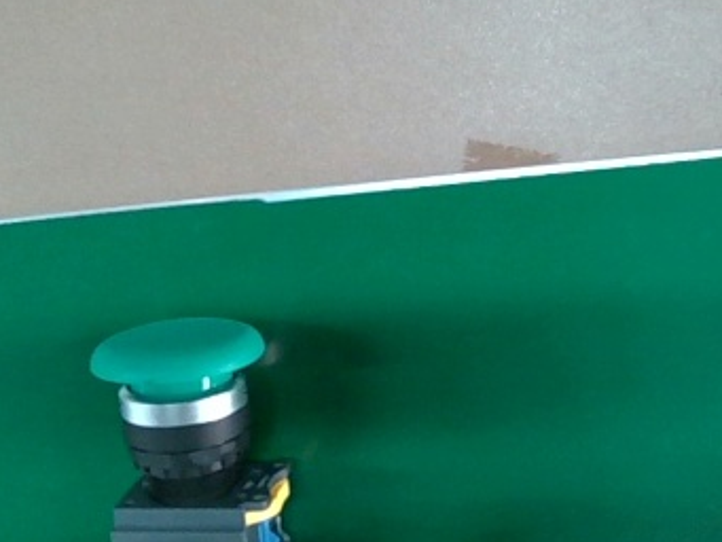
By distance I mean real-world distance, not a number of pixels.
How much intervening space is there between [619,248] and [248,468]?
102 mm

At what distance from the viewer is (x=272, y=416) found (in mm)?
208

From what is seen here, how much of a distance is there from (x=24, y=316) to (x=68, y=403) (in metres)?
0.025

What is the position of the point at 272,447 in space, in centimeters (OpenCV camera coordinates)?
(-2.2, 4.5, 20.9)

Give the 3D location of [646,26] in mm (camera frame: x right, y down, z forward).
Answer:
(89, -76, 253)

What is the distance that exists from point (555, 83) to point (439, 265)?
9.5 cm

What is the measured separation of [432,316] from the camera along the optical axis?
0.655 ft

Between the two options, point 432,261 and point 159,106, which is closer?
point 432,261

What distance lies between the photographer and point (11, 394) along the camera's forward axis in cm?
21.9

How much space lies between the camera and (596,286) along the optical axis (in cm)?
19.3

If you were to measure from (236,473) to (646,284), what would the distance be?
0.343 feet

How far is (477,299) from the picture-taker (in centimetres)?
19.7

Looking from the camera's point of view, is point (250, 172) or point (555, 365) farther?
point (250, 172)

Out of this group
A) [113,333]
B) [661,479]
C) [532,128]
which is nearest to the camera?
[661,479]

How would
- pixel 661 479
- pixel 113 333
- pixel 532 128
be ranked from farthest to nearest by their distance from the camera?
pixel 532 128 → pixel 113 333 → pixel 661 479

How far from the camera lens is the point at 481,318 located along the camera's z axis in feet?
0.648

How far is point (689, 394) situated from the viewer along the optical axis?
19.1 centimetres

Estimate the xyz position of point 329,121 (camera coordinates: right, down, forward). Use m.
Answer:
(-0.010, -0.048, 0.273)

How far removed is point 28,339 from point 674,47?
0.206m

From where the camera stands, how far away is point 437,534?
8.02 inches

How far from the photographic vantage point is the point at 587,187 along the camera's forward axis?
191mm

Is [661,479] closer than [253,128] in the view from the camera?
Yes

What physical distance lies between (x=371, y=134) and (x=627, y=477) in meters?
0.136
